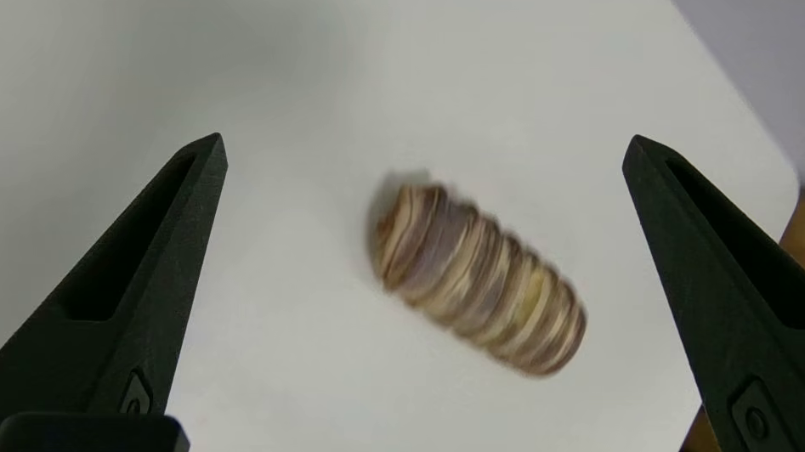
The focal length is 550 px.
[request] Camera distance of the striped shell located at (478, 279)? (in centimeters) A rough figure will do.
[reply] Around 31 centimeters
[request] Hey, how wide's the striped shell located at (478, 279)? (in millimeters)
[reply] Around 69 millimeters
